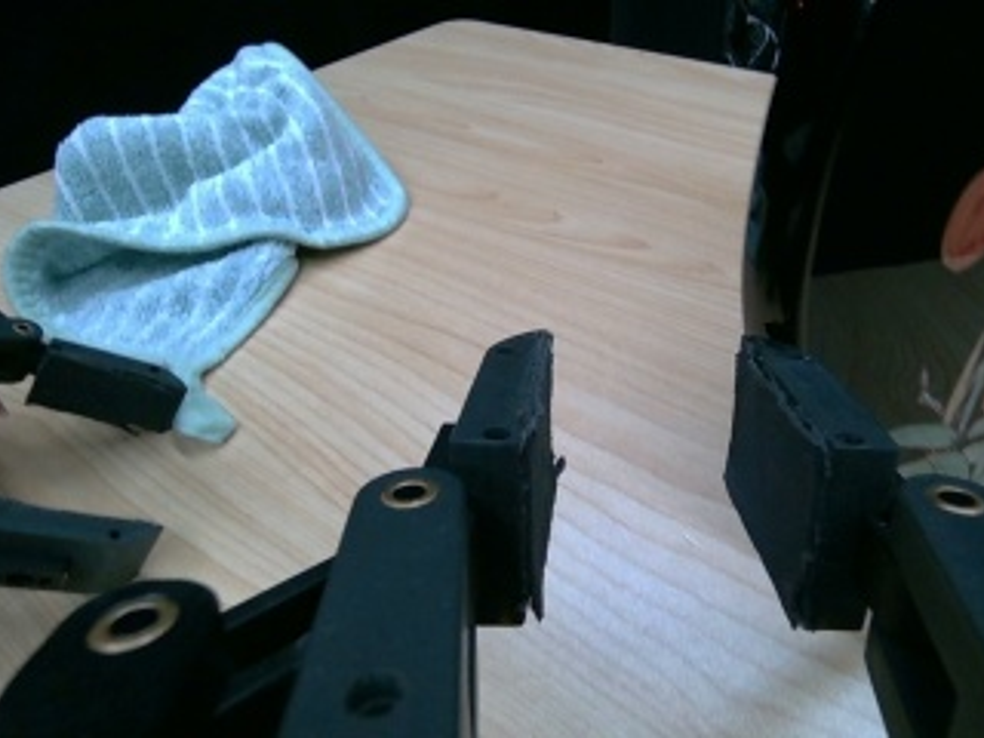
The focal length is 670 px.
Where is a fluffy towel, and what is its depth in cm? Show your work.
Position in the image: (235, 179)
Edge pixels: (81, 124), (285, 287)
Span in the image = √((285 − 81)² + (287 − 124)²) = 261 px
Physical span ≈ 11.2 cm
Distance from the camera = focal length × physical span ÷ span in the image = 670 × 11.2 ÷ 261 = 28.8 cm
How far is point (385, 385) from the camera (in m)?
0.24
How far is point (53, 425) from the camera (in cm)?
23.6
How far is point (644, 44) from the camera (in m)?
1.34
